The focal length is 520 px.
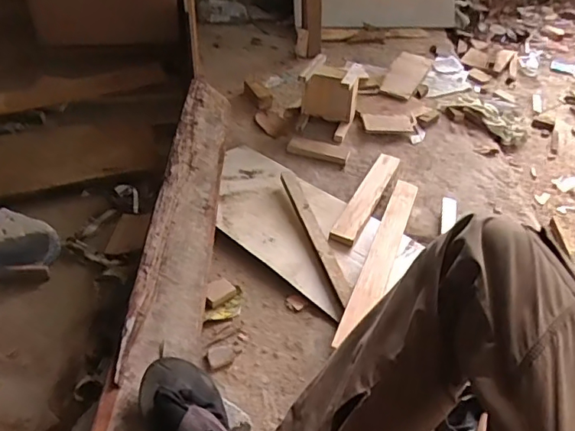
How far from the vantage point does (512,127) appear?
4.856 feet

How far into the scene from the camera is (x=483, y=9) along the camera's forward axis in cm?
208.8

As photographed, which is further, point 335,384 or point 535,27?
point 535,27

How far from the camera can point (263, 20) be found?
6.022 feet

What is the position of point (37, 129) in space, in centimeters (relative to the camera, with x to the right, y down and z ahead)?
(-60.0, -20.7, 123.8)

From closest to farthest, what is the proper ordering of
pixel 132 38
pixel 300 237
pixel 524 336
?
pixel 524 336
pixel 300 237
pixel 132 38

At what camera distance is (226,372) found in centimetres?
82.5

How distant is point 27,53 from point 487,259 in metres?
1.425

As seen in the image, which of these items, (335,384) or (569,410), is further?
(335,384)

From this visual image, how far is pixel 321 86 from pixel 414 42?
64.5 cm

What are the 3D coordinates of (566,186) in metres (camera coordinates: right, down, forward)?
(0.724, -0.076, 1.334)

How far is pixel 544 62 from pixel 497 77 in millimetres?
302

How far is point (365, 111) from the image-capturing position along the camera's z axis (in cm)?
141.9

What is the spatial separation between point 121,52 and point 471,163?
37.11 inches

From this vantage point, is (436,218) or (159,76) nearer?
(436,218)

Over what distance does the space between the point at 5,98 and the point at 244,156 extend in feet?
1.877

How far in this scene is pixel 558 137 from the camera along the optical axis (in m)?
1.515

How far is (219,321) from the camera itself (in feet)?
2.950

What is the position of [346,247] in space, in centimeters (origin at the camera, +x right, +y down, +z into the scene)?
(11.9, 6.4, 103.3)

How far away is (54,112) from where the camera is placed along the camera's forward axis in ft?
4.160

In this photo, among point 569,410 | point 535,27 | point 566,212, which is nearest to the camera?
point 569,410

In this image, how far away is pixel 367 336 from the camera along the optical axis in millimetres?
593

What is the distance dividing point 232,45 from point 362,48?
0.434 metres
